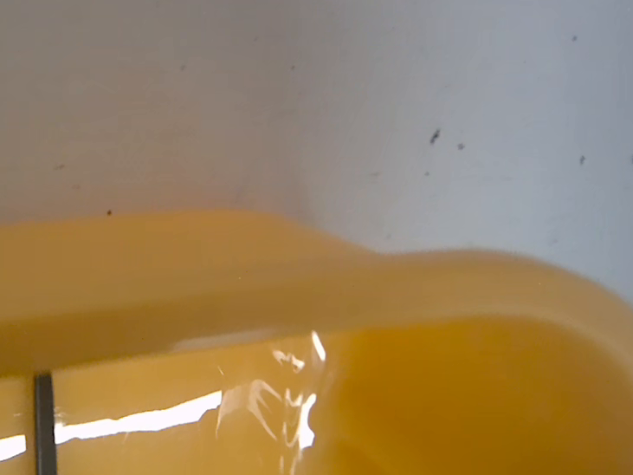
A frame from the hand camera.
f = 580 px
How far off is the spot at pixel (37,149) from whoever took this picture? Tell me briefly.
=> Approximately 3.9 in.
How far from the spot at pixel (448,147) is the spot at pixel (624,257)? Tell me briefly.
=> My estimate is 2.8 in.
The spot at pixel (47,438): less than 6 in from camera?
=> Yes.
Tell me the distance from the camera to the spot at pixel (303,341). Tell me briefly.
=> Looks like 5.6 in.
